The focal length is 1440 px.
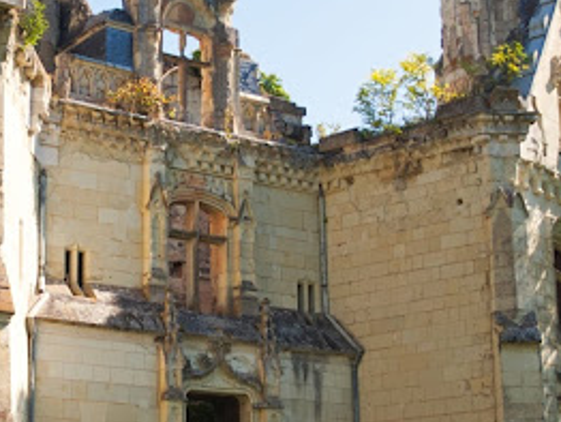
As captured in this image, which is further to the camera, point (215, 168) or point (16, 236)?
point (215, 168)

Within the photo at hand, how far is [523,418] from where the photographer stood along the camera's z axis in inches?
992

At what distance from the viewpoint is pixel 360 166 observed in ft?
93.6

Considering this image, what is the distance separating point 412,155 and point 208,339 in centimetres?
545

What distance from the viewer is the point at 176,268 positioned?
2969 centimetres

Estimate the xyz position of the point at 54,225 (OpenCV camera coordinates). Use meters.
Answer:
(-3.95, 0.26, 25.04)

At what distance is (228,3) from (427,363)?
26.4ft

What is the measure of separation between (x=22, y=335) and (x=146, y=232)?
4034 millimetres

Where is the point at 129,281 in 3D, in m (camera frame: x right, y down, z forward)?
(-2.72, 1.27, 25.82)

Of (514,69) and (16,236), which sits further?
(514,69)

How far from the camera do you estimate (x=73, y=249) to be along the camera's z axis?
25201mm

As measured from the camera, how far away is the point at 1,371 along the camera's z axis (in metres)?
20.4

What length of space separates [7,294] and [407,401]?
29.8 ft

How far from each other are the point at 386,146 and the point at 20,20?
8.29 m

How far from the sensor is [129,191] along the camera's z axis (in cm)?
2628

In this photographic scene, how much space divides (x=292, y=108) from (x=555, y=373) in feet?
25.7

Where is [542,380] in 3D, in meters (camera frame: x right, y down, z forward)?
(4.61, 2.98, 25.60)

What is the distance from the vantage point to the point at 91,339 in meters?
24.4

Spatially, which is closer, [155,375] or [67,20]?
[155,375]

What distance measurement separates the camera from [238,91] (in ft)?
93.1

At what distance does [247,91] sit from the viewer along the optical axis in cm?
3017
